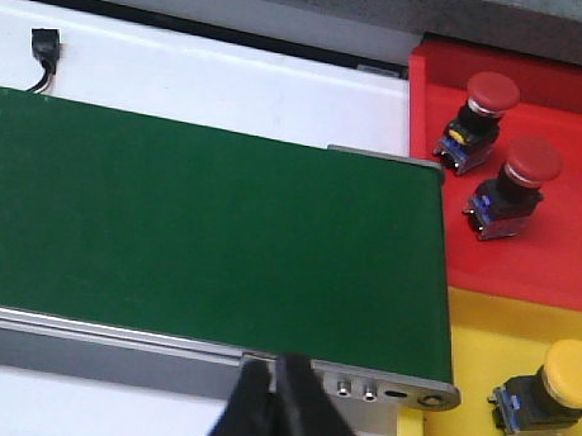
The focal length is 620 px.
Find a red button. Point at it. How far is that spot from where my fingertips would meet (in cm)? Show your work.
Where the fingertips would meet: pixel (288, 407), depth ≈ 11.7 cm
Red button: pixel (492, 89), depth ≈ 44.5 cm
Forward = object depth - fingertip depth = 44.5 - 11.7 = 32.8 cm
Right of the fingertips ≈ 15.3 cm
Down from the fingertips ≈ -13.6 cm
Total distance = √(forward² + right² + down²) = √(32.8² + 15.3² + (-13.6)²) = 38.7 cm
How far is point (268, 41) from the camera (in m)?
0.560
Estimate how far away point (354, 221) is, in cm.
37.2
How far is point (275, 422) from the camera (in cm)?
9.0
